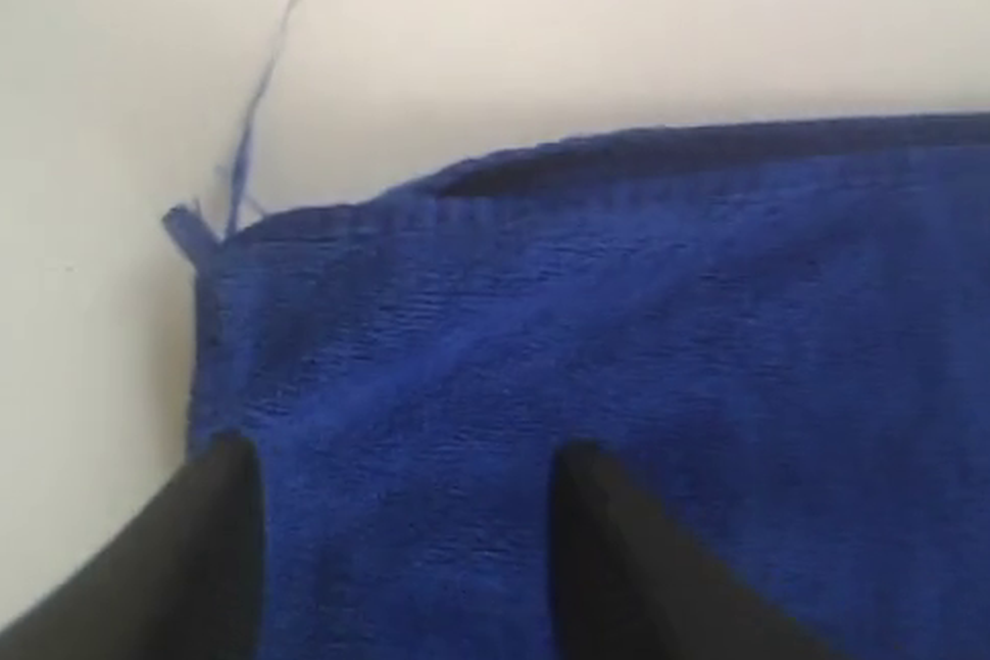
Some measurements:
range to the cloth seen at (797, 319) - 18 centimeters
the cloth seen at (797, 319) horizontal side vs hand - right
